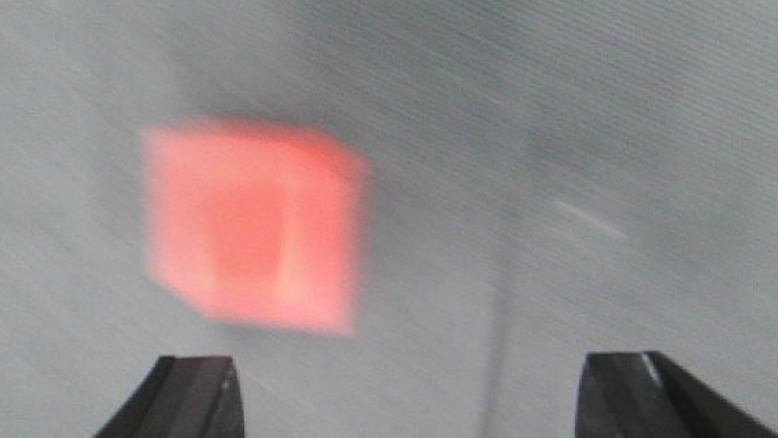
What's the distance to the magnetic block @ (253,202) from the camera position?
approx. 14.1cm
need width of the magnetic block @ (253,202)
approx. 5.7cm
